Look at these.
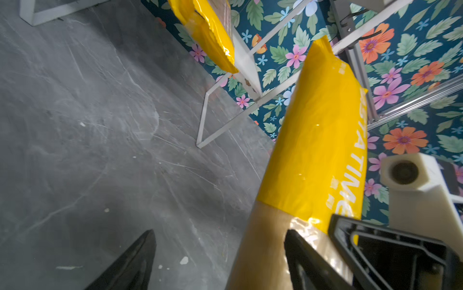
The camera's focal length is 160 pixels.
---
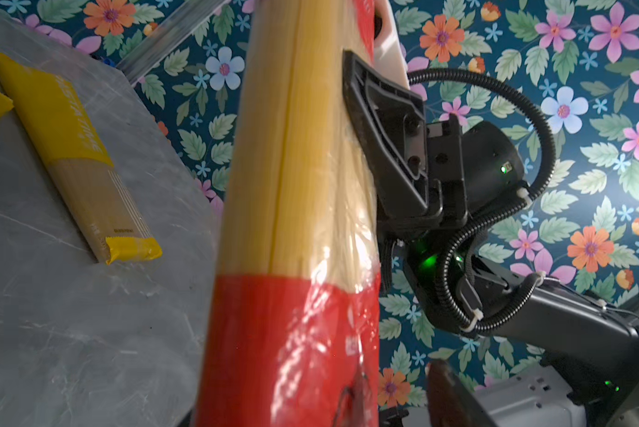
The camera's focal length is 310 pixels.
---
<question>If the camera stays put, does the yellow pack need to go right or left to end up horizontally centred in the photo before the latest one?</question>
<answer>left</answer>
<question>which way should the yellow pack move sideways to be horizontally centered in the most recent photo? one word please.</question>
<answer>right</answer>
